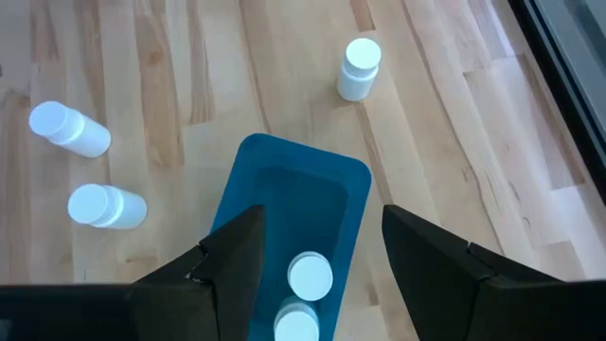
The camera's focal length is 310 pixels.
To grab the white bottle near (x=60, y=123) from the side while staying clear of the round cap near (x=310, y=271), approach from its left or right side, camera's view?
left
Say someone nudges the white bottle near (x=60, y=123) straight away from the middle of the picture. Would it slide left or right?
left
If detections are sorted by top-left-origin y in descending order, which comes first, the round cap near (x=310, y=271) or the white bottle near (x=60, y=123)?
the round cap
